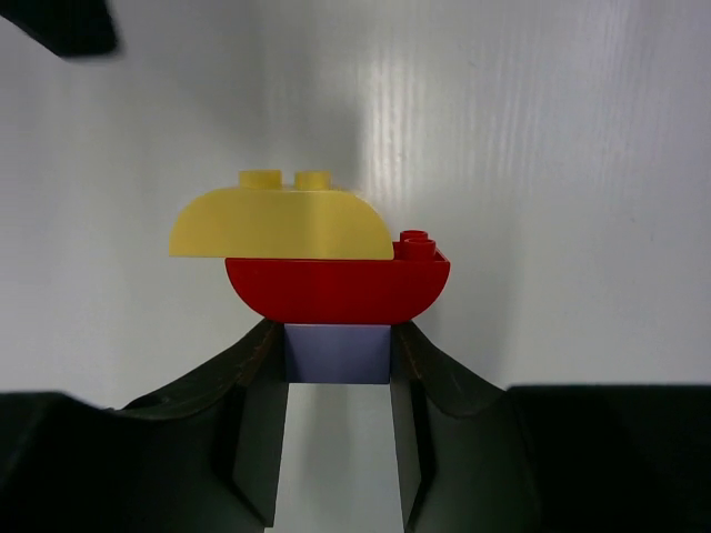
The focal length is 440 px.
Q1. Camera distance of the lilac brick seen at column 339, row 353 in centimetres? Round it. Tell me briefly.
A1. Somewhere near 13 centimetres.

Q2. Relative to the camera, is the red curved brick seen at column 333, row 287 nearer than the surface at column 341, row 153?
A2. Yes.

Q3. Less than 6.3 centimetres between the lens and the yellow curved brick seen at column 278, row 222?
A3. No.

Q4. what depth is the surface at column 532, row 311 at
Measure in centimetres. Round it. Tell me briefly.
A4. Looks like 20 centimetres.

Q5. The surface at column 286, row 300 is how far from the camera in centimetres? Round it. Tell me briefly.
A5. Looks like 12 centimetres.

